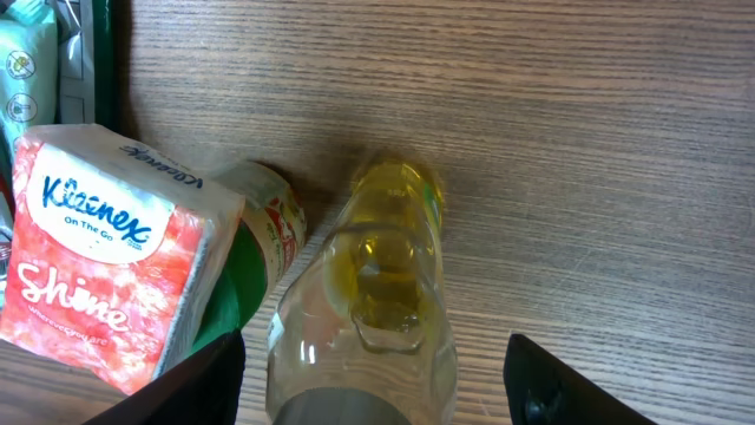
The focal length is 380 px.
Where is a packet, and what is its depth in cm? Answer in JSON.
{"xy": [126, 223], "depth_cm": 9.9}
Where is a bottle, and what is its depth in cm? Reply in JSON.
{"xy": [362, 352], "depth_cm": 7.4}
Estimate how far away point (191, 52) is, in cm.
19.2
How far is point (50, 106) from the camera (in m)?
0.182
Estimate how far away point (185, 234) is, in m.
0.101
